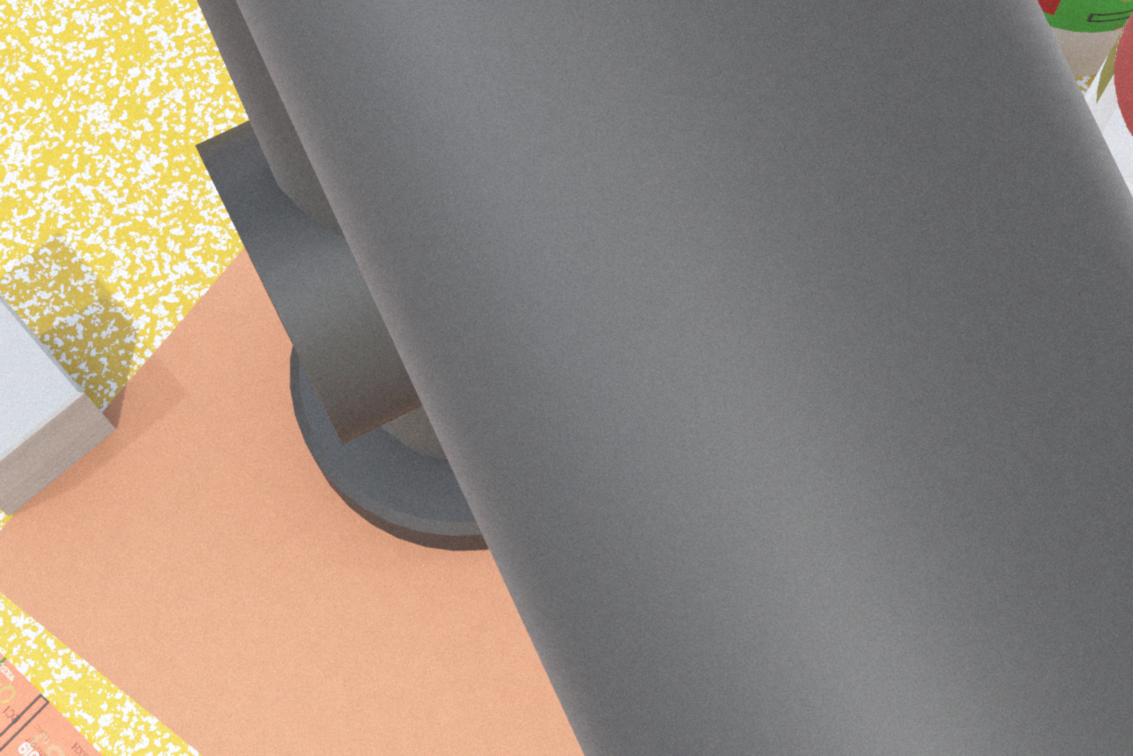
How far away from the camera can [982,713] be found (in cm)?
16.5

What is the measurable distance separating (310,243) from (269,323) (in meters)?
0.238

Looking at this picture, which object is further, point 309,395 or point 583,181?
point 309,395

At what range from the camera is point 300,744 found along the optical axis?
709 millimetres

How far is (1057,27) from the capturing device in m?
0.746

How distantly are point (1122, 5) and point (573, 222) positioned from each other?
0.607 metres

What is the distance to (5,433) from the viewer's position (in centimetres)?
69.2

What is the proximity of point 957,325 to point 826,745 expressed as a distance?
0.127 ft

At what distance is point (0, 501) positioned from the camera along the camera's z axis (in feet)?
2.355

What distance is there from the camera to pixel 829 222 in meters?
0.168

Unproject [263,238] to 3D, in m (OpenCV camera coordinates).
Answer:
(-0.083, -0.038, 0.526)

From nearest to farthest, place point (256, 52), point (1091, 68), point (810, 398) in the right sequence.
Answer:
point (810, 398)
point (256, 52)
point (1091, 68)

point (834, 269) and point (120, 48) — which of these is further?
point (120, 48)

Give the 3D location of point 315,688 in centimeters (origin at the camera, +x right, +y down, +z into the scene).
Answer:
(-9.4, 11.6, 71.5)

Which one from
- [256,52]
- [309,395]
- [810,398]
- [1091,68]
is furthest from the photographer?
[1091,68]

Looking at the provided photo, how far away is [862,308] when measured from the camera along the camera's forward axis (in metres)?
0.168

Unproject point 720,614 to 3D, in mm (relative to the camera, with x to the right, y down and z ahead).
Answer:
(14, 21, 171)

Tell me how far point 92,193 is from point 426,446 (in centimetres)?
19.2

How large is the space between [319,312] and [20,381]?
0.215 m

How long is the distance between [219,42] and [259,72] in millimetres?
16

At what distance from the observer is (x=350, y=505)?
72.2 cm

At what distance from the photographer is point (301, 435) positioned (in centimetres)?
74.4

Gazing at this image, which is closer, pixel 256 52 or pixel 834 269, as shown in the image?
pixel 834 269
